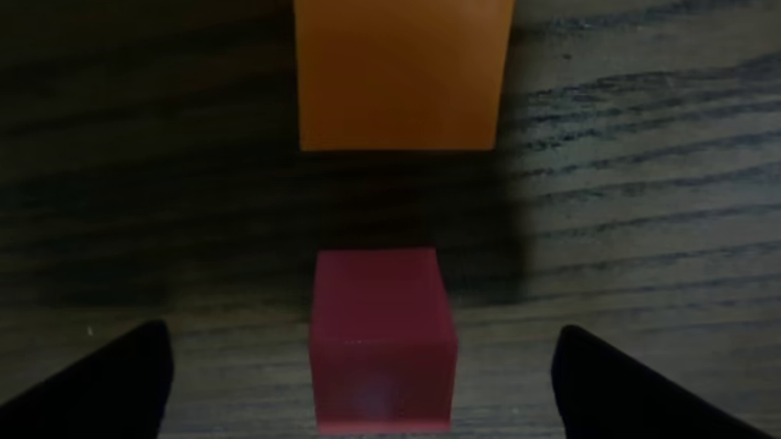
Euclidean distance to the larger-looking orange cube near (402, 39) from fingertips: 66 mm.
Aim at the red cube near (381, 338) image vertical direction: Up.
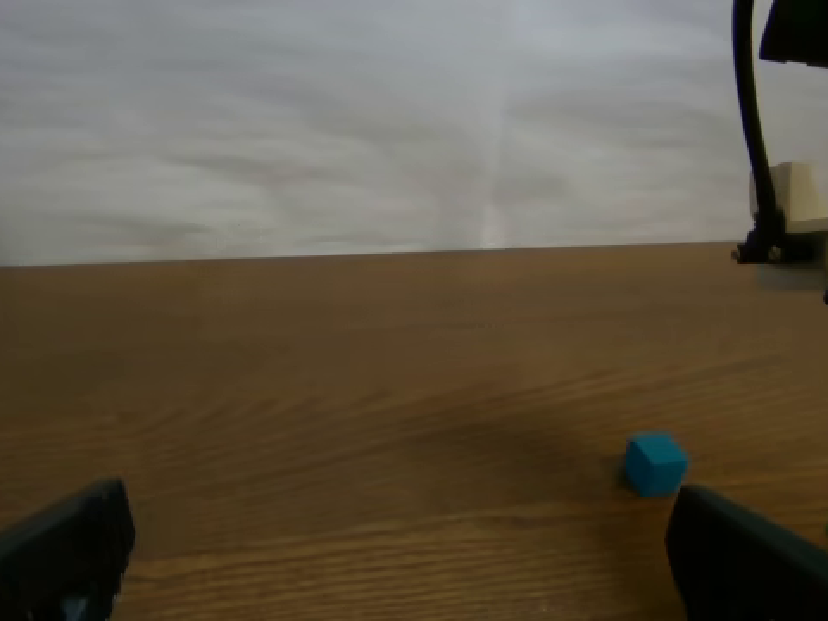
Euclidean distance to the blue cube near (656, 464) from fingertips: 290 mm.
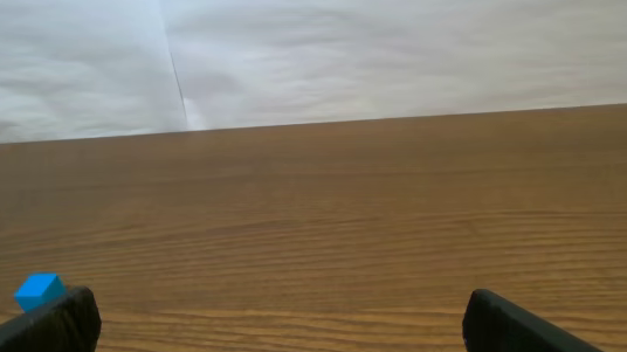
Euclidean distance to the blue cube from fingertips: 316 mm.
